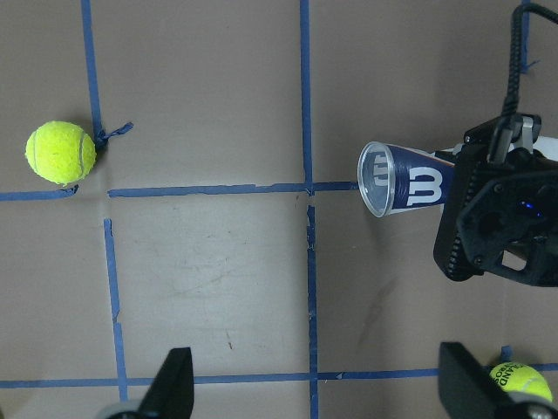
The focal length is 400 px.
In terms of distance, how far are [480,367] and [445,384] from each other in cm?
1.9

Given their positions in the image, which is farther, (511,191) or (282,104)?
(282,104)

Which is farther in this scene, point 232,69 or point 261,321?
point 261,321

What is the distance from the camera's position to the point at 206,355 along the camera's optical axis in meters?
0.502

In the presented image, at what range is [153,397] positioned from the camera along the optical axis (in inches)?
4.46

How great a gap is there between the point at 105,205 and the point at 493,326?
0.492m

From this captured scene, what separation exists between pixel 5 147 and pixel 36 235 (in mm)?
106

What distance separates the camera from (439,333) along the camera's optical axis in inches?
19.62

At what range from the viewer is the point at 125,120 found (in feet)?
1.504

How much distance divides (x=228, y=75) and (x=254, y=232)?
0.181 m

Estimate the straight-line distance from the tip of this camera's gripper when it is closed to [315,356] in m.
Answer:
0.365

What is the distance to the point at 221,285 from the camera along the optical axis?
1.602 ft

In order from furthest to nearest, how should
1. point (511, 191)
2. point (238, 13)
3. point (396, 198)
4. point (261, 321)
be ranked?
point (261, 321)
point (238, 13)
point (396, 198)
point (511, 191)

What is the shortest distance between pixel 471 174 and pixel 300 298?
282 mm

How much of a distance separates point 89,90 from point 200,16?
14.9 centimetres

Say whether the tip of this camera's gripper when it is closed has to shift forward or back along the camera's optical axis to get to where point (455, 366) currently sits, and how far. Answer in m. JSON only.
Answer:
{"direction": "back", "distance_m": 0.030}

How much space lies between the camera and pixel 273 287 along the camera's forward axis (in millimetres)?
489

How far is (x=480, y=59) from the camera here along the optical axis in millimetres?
451

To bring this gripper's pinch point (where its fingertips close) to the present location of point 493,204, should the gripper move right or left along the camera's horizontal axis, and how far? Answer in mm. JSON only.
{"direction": "right", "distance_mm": 115}

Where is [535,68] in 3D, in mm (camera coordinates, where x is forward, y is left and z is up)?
(452, -285, 158)

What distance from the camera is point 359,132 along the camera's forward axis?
1.515 ft

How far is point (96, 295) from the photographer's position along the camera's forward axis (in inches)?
19.27

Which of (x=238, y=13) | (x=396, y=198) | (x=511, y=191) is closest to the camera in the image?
(x=511, y=191)

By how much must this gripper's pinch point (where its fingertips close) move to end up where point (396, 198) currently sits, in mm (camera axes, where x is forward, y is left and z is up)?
(215, -94, 68)

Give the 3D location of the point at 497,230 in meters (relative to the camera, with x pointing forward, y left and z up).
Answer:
(0.247, -0.132, -0.013)

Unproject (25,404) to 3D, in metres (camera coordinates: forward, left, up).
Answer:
(0.511, 0.328, -0.250)

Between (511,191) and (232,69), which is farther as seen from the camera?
(232,69)
